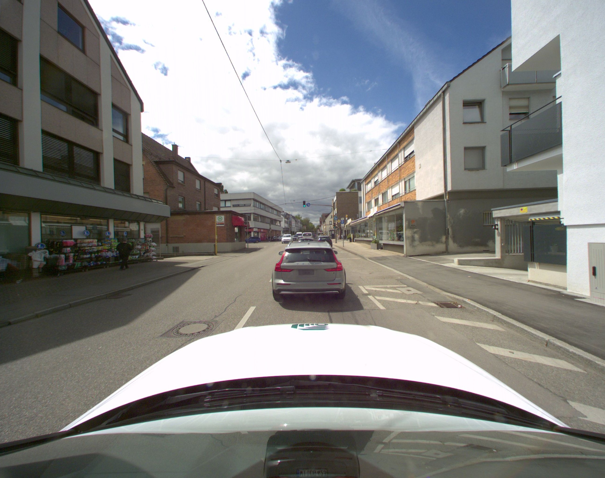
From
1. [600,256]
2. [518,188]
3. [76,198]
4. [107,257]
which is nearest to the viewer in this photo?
[600,256]

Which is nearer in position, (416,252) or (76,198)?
(76,198)

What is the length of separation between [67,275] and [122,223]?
4672 millimetres

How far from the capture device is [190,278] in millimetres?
9614

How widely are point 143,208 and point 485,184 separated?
20144 mm

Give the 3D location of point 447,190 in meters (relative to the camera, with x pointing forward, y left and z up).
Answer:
(13.89, -8.61, 2.84)

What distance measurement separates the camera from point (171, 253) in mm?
23576

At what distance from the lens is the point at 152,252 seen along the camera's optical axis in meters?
14.9

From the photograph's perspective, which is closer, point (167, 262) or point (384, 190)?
point (167, 262)

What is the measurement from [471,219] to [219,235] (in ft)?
70.5

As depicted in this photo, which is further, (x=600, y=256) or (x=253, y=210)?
(x=253, y=210)

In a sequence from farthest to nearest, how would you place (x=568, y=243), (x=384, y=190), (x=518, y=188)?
(x=384, y=190) → (x=518, y=188) → (x=568, y=243)

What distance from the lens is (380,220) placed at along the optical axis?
72.0 ft

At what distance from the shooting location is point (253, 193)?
2226 inches

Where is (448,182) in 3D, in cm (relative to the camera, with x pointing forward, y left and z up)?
(1371, -861, 327)

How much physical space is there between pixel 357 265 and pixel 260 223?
52.2m

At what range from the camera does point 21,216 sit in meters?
8.55

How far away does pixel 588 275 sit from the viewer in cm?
476

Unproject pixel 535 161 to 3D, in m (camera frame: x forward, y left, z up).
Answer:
(6.34, -6.40, 2.11)

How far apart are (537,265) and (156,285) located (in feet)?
40.1

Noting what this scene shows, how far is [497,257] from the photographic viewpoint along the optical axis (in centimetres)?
1025

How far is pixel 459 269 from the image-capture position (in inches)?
350

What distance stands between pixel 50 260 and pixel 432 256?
17.7 metres
